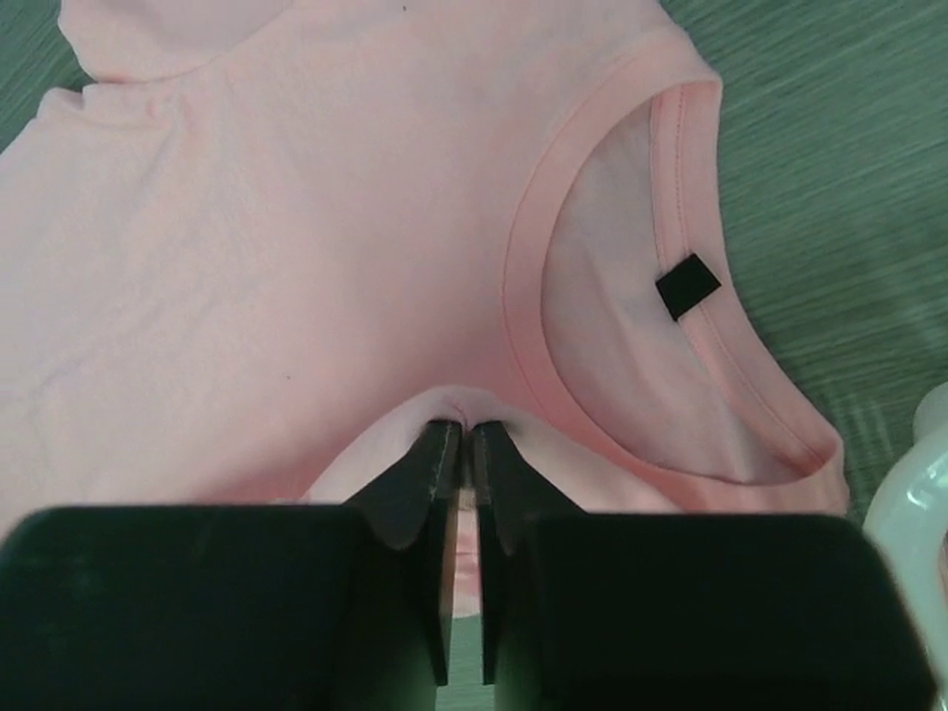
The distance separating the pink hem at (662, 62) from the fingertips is 0.147 m.
